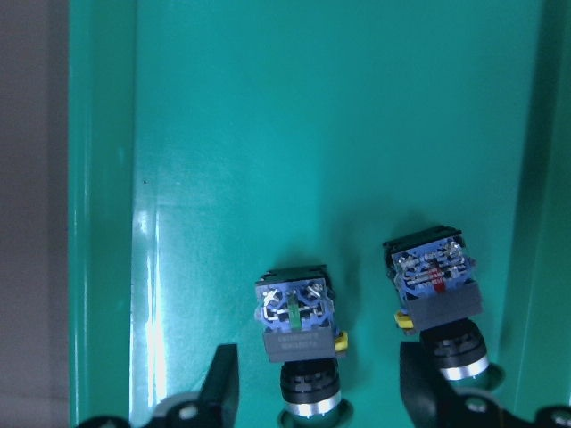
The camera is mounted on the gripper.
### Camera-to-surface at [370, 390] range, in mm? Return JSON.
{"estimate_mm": 226}

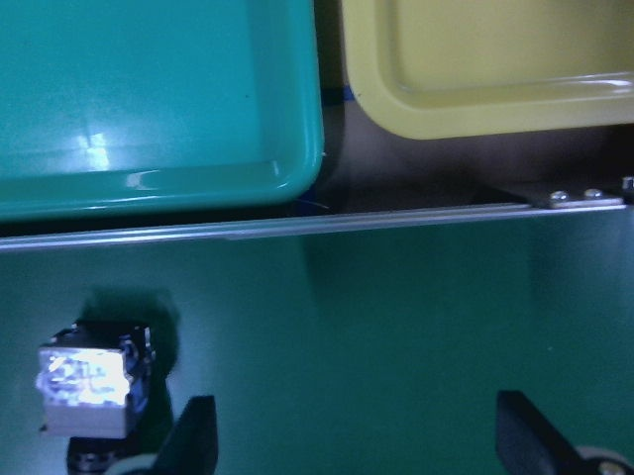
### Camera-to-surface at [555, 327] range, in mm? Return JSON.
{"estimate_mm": 202}

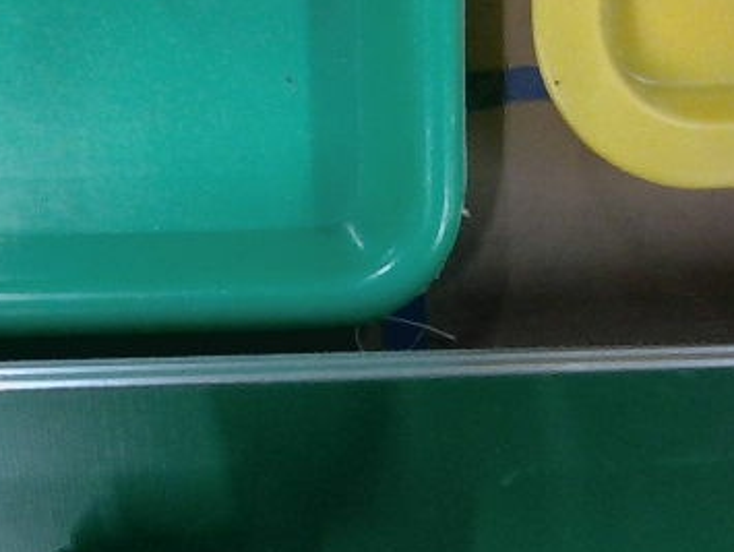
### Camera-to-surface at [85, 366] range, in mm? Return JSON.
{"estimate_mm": 170}

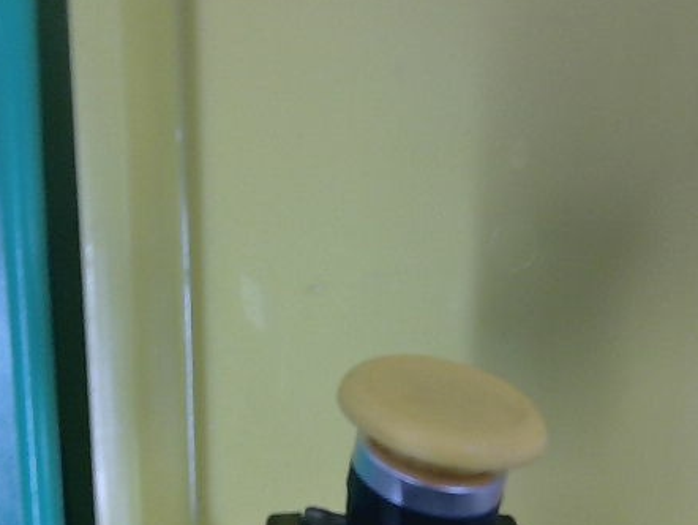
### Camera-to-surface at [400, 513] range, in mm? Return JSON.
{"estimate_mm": 131}

